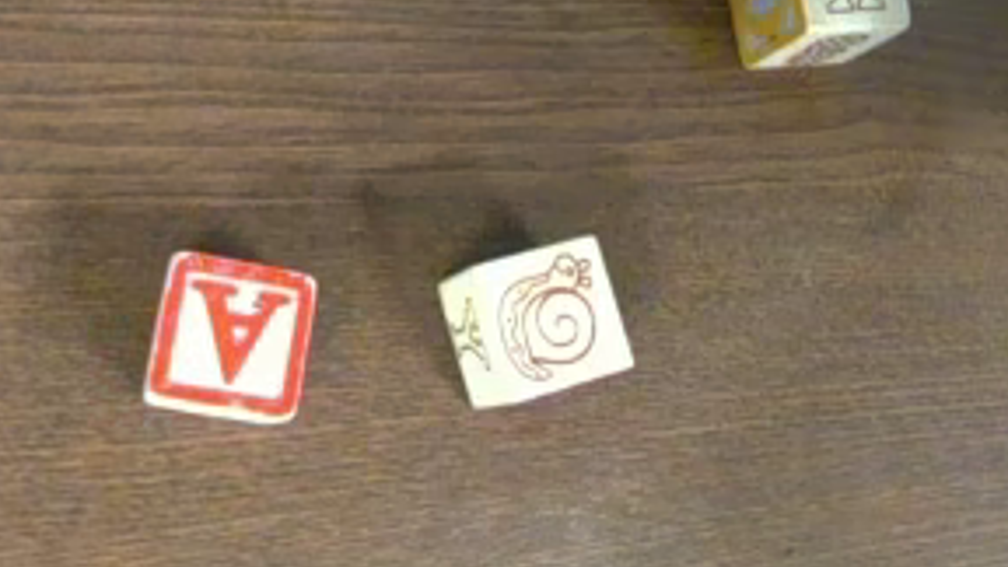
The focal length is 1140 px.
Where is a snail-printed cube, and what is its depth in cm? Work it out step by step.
Position in the image: (530, 306)
Edges: (457, 346), (614, 299)
Apparent span = sqrt((614 - 457)^2 + (346 - 299)^2) = 164 px
True span: about 3.6 cm
Depth = focal length * true span / apparent span = 1140 * 3.6 / 164 = 25.0 cm
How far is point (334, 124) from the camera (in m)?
0.272
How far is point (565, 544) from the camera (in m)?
0.270
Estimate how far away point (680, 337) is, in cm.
28.6
